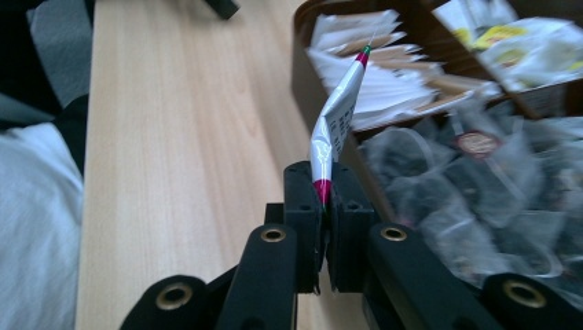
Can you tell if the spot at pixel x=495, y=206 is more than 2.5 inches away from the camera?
Yes.
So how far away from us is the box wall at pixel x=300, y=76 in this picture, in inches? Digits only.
9
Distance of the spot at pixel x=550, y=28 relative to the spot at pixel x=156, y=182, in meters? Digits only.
0.33
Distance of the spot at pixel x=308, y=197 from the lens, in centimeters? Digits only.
9
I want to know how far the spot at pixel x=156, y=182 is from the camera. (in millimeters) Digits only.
213
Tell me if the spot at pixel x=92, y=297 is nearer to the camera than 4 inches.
No.
